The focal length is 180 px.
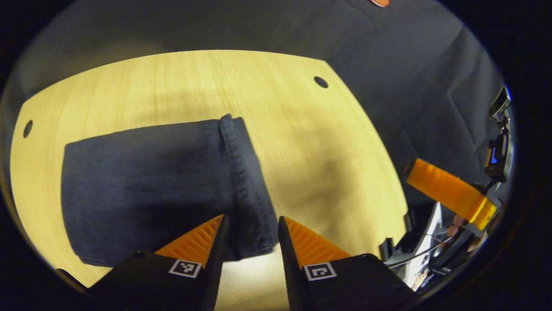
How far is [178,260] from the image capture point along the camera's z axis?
0.059 m

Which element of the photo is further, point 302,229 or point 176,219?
point 176,219

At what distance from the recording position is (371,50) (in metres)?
0.462

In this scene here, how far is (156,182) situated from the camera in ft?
0.537

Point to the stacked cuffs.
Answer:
(246, 177)

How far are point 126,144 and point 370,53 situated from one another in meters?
0.771

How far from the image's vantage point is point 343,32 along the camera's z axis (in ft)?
1.227

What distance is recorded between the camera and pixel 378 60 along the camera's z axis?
0.506 metres

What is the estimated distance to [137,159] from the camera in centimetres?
16.2

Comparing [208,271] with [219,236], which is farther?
[219,236]

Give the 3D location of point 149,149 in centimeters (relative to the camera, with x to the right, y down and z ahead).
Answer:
(-15.8, -0.7, 17.4)

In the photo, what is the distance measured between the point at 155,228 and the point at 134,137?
13.3cm

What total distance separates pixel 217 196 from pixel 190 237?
4.62 inches

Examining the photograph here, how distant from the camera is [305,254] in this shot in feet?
0.275

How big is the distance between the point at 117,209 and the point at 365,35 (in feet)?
2.487

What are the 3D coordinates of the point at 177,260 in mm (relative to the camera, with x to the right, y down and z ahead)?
(-45, 59, 59)

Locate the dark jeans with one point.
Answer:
(148, 183)

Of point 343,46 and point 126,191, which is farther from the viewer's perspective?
point 343,46

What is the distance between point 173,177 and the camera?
0.177m

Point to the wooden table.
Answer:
[321, 167]
